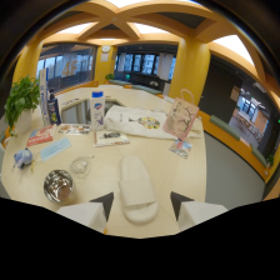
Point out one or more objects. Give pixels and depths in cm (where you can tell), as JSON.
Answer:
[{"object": "clear glass dish", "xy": [80, 167]}, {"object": "white bag", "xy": [140, 122], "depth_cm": 67.9}, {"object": "plant", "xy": [23, 99]}, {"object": "bottle", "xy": [98, 109], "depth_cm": 48.2}, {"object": "white shoe", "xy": [135, 188], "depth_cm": 28.8}, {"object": "shiny metal bowl", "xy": [58, 185], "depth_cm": 22.6}]

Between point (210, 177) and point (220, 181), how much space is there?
0.240 m

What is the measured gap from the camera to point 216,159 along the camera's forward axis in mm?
1804

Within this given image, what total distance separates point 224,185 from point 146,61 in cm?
572.5

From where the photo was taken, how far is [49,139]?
41.4 centimetres

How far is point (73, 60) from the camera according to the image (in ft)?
7.892

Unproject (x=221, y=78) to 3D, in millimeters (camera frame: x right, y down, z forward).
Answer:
(2825, -2168, 2424)

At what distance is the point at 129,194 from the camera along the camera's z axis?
0.269 metres

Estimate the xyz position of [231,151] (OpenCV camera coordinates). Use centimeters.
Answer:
(246.6, 29.9, 212.9)

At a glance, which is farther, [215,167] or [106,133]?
[215,167]

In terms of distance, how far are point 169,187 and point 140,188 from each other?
12.0 cm

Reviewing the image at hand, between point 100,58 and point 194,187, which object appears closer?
point 194,187

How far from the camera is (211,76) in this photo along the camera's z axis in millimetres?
2658

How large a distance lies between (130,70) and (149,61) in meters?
1.234

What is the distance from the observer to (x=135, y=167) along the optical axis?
14.83 inches

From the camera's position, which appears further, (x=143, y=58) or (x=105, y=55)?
(x=143, y=58)

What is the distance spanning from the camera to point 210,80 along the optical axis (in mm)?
2757

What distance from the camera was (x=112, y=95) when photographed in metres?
1.104
